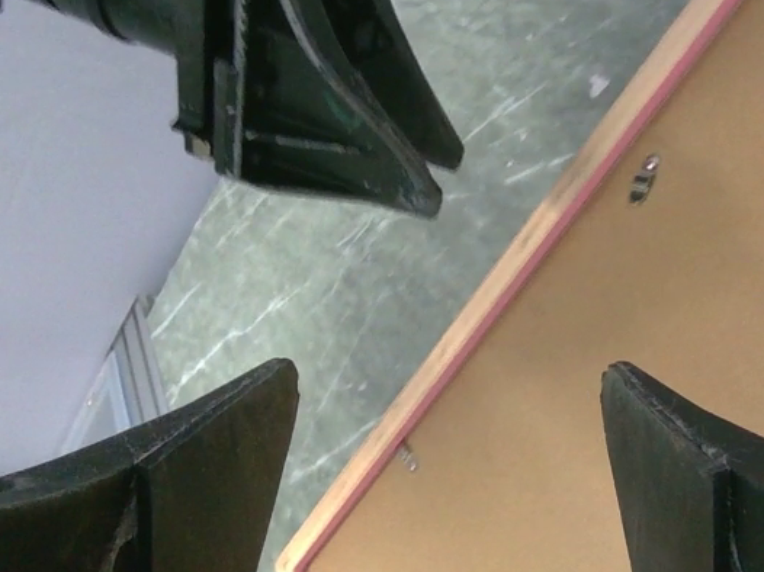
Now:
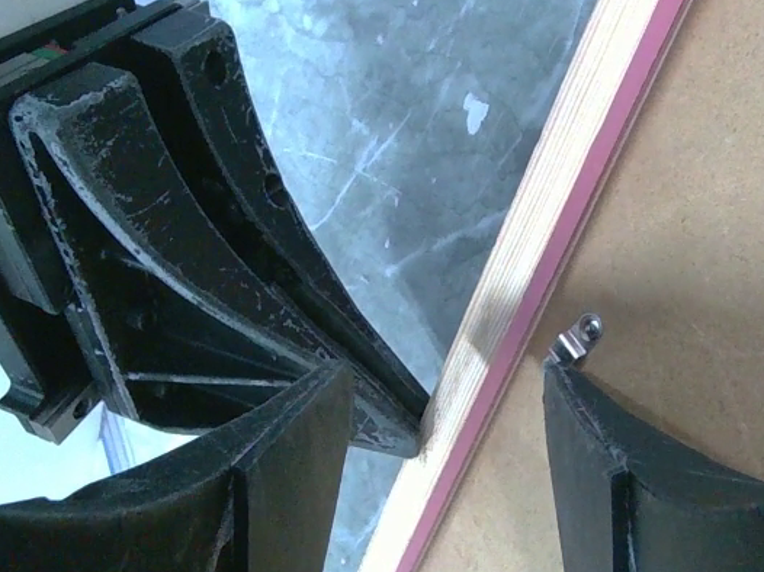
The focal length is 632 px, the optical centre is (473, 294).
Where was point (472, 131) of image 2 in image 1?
[594, 95]
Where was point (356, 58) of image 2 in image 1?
[505, 48]
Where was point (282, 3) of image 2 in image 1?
[441, 7]
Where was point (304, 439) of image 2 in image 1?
on the gripper
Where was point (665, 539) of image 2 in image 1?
on the gripper
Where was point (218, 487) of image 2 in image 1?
on the gripper
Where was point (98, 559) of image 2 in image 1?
on the gripper
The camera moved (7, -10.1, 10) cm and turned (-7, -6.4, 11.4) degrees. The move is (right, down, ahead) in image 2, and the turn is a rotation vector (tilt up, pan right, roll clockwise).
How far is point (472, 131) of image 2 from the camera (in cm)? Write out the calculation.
Same point in image 1: (594, 95)
Lens distortion: small
With the camera's turn undone = (594, 95) rotated by (7, 6.4, -11.4) degrees = (623, -29)
Parallax in y = -29 - 131 = -160 px
Pixels from centre = -29 - 294 = -323 px
Depth = (focal length * move down - pixels from centre * move ahead) / parallax = (632 * (-10.1) - (-323) * 10) / (-160) = (-6383.2 - (-3230)) / (-160) = -3153.2 / (-160) = 19.7 cm
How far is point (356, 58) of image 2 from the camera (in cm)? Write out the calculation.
Same point in image 1: (505, 48)
Lens distortion: small
With the camera's turn undone = (505, 48) rotated by (7, 6.4, -11.4) degrees = (519, -57)
Parallax in x = 519 - 356 = 163 px
Pixels from centre = 519 - 473 = 46 px
Depth = (focal length * move right - pixels from centre * move ahead) / parallax = (632 * 7 - 46 * 10) / 163 = (4424 - 460) / 163 = 3964 / 163 = 24.3 cm
